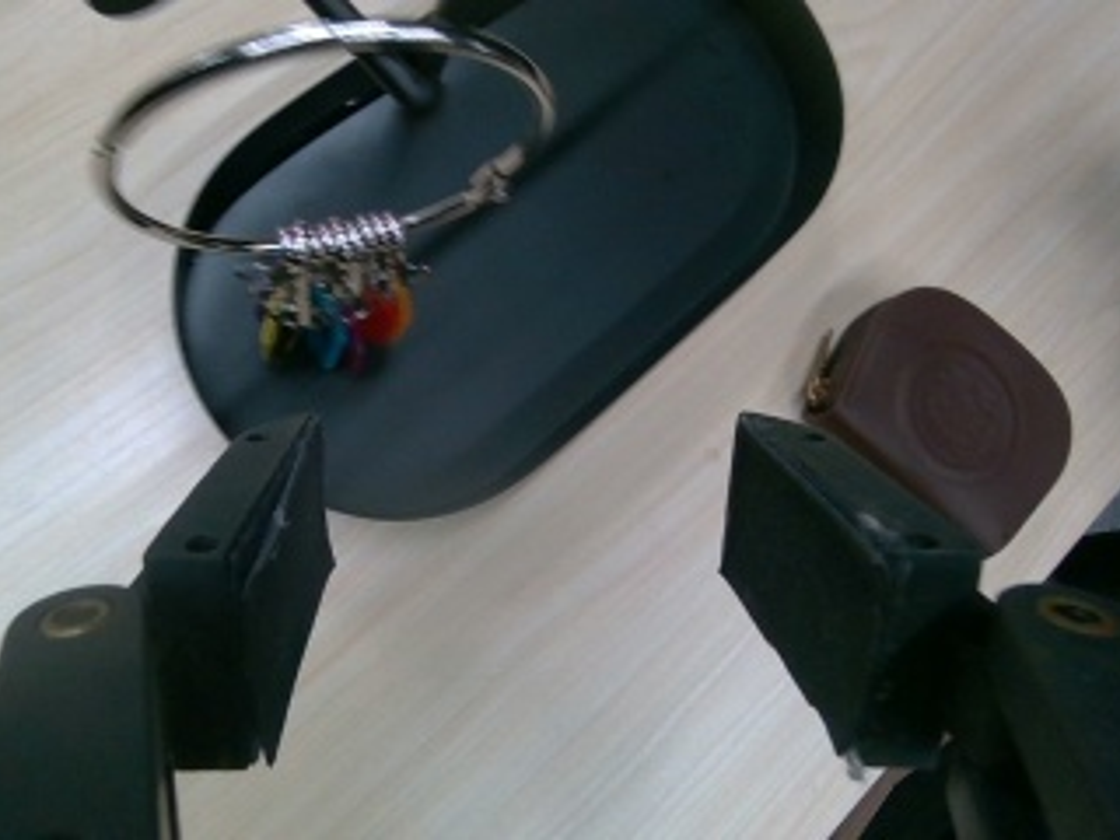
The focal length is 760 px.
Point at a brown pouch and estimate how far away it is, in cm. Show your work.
Pixel: (932, 390)
Edge pixels: (846, 330), (1053, 479)
Size in pixels = sqrt((1053 - 846)^2 + (479 - 330)^2) = 255 px
Real size ≈ 10.8 cm
Depth = focal length * real size / size in pixels = 760 * 10.8 / 255 = 32.2 cm
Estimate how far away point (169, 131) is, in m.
0.280
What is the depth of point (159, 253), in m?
0.274
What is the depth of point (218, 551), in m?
0.070
